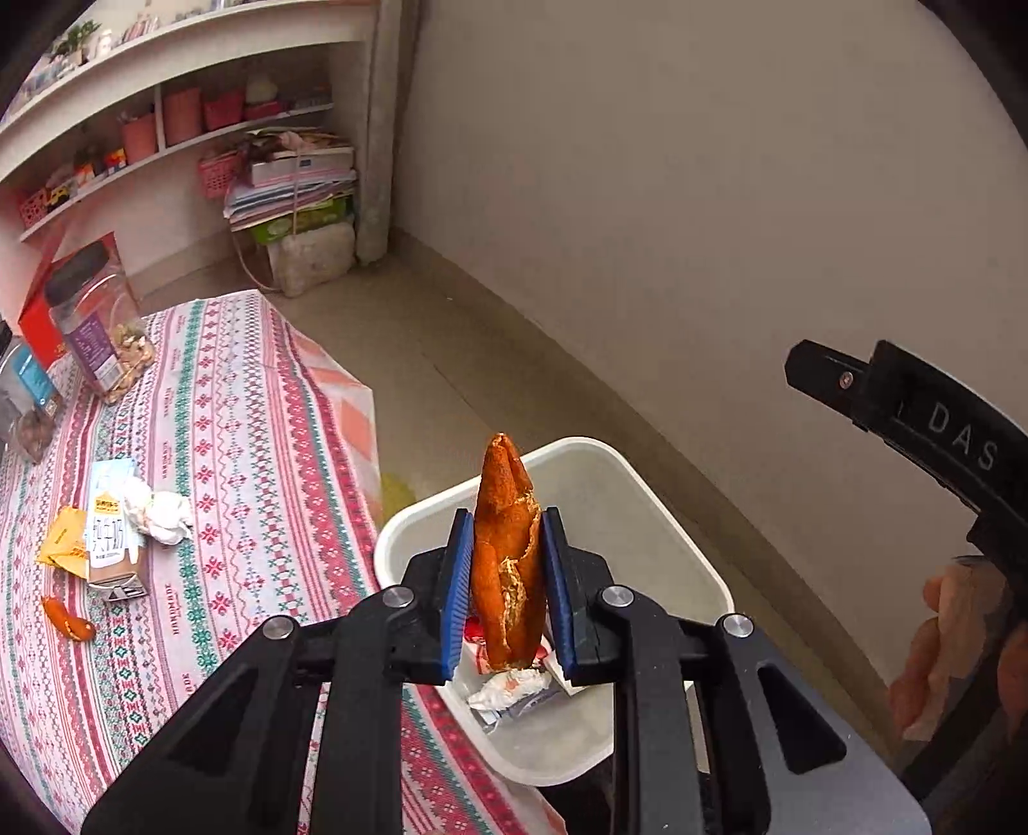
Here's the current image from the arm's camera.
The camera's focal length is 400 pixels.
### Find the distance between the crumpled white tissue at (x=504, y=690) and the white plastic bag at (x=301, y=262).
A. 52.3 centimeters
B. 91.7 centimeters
B

